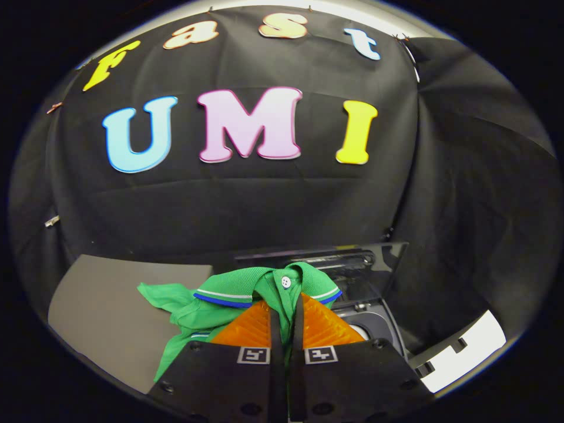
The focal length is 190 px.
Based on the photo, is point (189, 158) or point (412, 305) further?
point (412, 305)

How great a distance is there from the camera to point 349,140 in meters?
0.663

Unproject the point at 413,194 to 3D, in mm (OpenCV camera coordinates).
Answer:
(623, -99, 763)

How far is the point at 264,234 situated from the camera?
792mm

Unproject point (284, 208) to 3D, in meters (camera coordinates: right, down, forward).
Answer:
(0.008, -0.012, 0.756)

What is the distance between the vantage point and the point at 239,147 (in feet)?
2.034

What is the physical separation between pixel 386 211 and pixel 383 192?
0.374ft

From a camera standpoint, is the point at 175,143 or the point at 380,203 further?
the point at 380,203

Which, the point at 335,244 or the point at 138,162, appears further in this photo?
the point at 335,244

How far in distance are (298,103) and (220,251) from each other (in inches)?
29.16

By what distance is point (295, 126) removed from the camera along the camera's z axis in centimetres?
61.4

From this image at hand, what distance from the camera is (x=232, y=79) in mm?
488

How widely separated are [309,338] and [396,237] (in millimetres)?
991

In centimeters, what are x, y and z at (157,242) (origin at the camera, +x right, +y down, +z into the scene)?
(-55.3, 14.9, 71.3)

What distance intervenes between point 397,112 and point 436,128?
204 mm

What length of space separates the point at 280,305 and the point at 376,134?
0.796 meters

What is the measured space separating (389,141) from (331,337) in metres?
0.853

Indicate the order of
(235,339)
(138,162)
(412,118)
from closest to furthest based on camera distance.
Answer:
1. (235,339)
2. (138,162)
3. (412,118)

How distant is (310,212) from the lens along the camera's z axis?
0.779m

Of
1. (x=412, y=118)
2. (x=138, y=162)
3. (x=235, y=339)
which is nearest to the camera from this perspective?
(x=235, y=339)

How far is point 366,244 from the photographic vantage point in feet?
2.928

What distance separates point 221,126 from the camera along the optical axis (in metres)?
0.570

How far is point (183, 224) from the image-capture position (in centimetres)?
70.8
